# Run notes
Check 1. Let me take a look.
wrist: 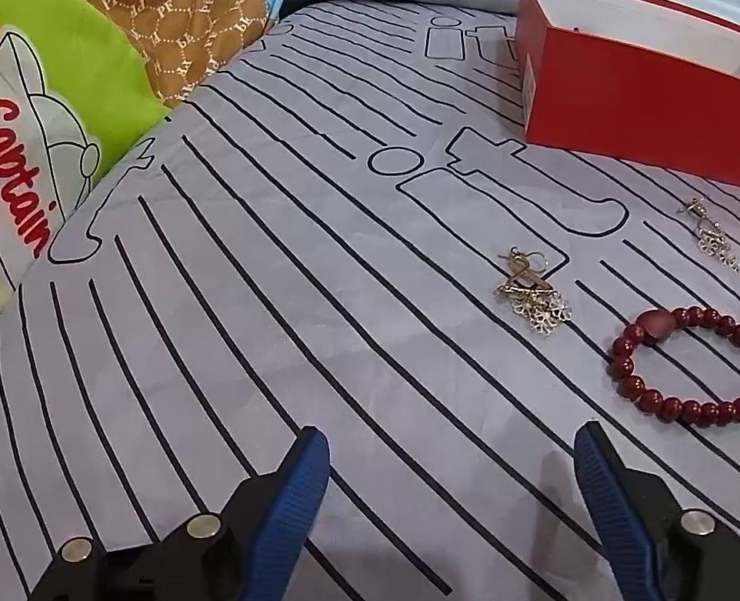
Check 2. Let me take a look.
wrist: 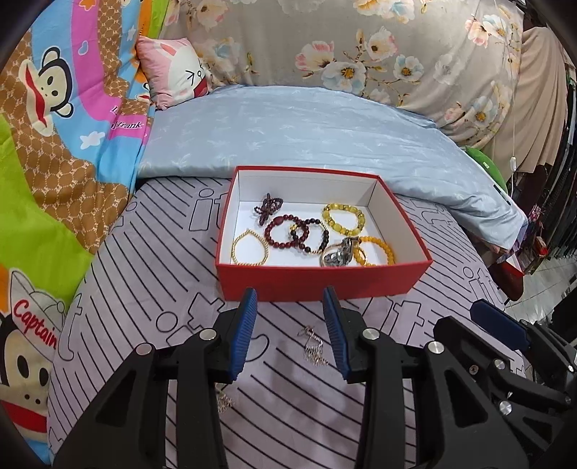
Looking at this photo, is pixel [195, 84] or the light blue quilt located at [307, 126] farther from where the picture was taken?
Pixel [195, 84].
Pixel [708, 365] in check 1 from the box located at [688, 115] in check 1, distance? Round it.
13 cm.
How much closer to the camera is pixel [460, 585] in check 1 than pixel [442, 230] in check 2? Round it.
25 cm.
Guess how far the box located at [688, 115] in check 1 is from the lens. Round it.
18 cm.
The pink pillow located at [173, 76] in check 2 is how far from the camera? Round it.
60 cm.
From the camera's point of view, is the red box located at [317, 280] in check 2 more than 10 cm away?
Yes.
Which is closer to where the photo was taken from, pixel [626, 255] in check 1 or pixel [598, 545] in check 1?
Pixel [598, 545] in check 1.
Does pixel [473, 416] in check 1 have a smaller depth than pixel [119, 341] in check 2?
Yes.
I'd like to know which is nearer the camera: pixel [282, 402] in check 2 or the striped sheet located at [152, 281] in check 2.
Pixel [282, 402] in check 2.
